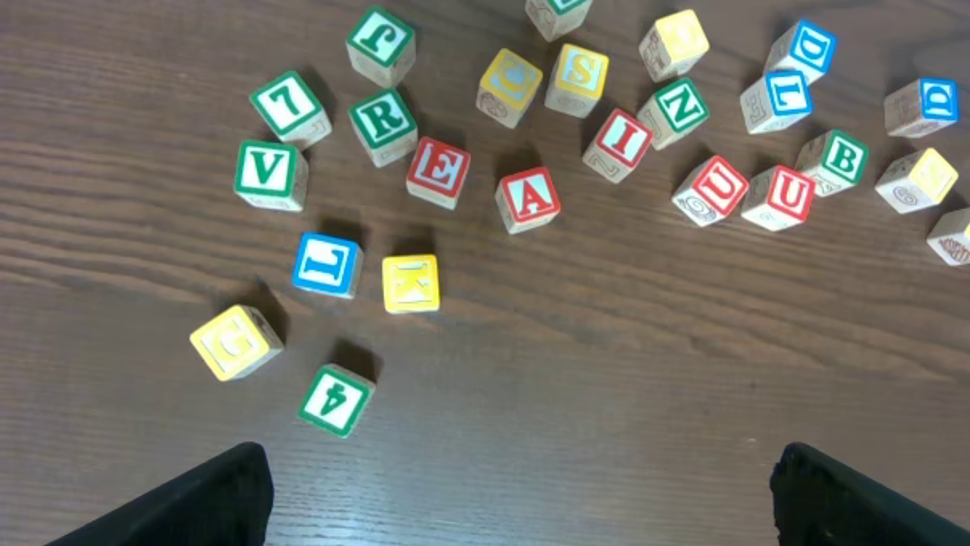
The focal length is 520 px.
If the photo is rotated 180 degrees, on which side of the yellow cube seen at 411,270 does the red-lettered wooden cube seen at 619,146 appear, right or left? Left
Seen from the camera, in which direction would pushing the red-lettered wooden cube seen at 619,146 sideways never bring it nearer to the yellow cube seen at 411,270: right or left? Right
